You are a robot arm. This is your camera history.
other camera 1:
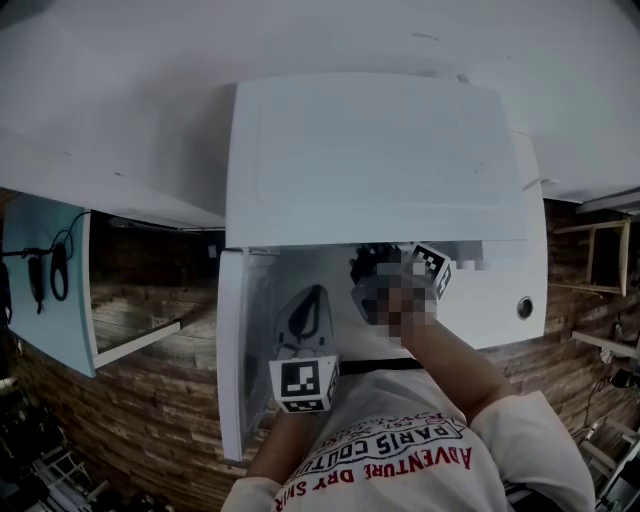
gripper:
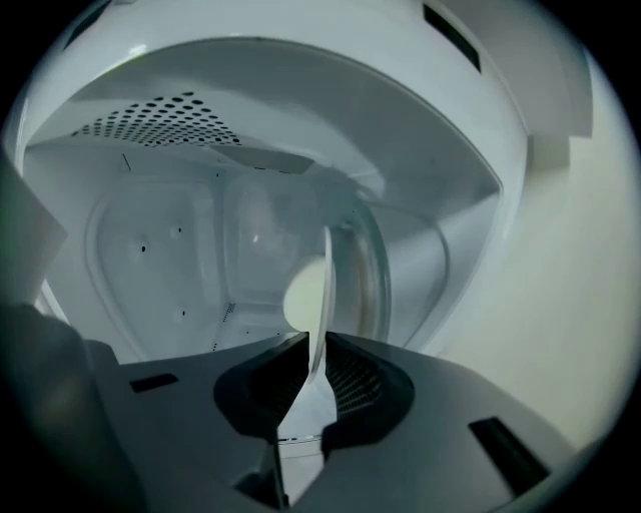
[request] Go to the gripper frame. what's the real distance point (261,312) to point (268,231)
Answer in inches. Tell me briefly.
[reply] Going straight from point (261,312) to point (268,231) covers 7.4 in.
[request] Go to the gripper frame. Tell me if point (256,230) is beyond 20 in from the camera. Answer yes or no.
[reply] No.
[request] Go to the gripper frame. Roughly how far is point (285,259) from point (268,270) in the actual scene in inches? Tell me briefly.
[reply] As the crow flies, point (285,259) to point (268,270) is 1.8 in.
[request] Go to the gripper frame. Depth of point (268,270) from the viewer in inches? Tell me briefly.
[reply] The depth of point (268,270) is 11.4 in.
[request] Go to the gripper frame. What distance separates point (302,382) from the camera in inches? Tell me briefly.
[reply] The range from the camera to point (302,382) is 3.6 in.
